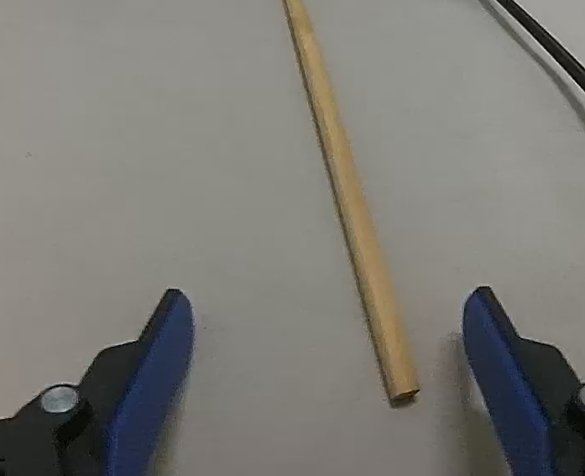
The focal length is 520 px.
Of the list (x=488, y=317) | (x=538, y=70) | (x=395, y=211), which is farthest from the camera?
(x=538, y=70)

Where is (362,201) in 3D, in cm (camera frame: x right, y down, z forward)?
(2.0, -1.1, 14.7)

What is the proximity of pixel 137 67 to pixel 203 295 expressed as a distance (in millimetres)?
95

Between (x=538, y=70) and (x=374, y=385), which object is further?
(x=538, y=70)

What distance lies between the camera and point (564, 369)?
86 mm

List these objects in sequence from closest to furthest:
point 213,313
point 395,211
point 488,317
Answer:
point 488,317
point 213,313
point 395,211

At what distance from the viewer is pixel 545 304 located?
137 millimetres

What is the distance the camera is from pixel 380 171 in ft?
0.52

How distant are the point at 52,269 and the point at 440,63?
159 mm

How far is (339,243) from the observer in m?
0.14

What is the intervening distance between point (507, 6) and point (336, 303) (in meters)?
0.17

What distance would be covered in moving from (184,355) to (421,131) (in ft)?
0.36

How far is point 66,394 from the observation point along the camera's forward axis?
0.265 feet

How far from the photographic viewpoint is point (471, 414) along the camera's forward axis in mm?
120

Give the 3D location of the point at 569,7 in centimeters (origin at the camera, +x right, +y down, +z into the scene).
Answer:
(15.0, -12.1, 22.9)

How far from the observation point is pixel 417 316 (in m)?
0.13

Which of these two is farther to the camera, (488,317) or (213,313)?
(213,313)

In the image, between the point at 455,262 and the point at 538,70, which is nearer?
the point at 455,262

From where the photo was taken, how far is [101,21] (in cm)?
19.1

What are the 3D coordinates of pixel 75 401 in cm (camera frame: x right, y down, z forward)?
(-3.7, 2.9, 7.9)

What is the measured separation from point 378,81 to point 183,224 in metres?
0.09

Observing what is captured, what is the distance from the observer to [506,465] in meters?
0.11

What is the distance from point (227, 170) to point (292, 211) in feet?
0.08
